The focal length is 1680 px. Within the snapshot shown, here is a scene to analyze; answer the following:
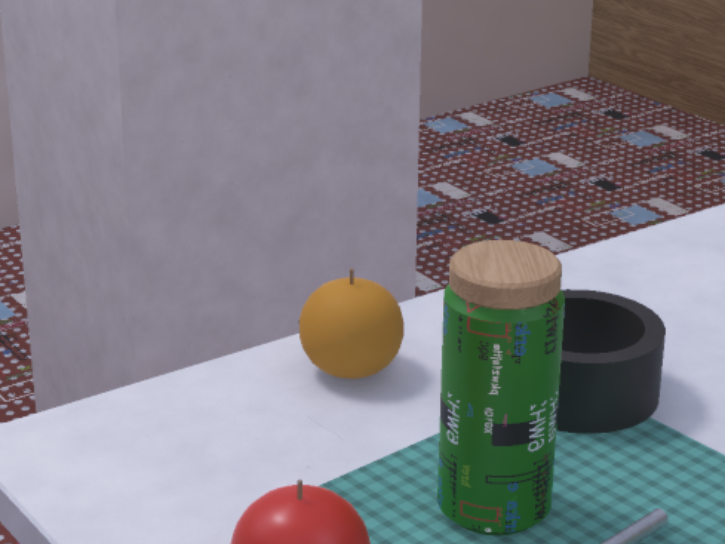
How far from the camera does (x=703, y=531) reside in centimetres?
91.6

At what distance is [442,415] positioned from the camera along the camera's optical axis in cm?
90.0

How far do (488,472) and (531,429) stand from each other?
3.3cm

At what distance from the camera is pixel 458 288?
86.0 centimetres

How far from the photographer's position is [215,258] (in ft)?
8.083

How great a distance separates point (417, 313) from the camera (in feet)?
3.799

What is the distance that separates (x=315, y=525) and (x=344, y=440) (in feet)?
0.635

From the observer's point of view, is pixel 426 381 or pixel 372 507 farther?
pixel 426 381

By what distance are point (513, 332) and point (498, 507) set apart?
0.344ft

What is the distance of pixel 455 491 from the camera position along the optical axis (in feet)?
2.966

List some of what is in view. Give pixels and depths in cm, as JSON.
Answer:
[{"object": "jar", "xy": [500, 386], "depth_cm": 86.6}]

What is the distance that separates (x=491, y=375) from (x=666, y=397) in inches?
8.96

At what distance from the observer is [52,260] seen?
262.0 centimetres

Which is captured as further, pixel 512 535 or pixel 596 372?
pixel 596 372

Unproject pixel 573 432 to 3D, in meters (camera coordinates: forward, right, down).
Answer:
(1.011, 0.127, 0.096)

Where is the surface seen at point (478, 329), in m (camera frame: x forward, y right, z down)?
(0.856, 0.059, 0.029)

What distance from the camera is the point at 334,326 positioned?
3.406 ft
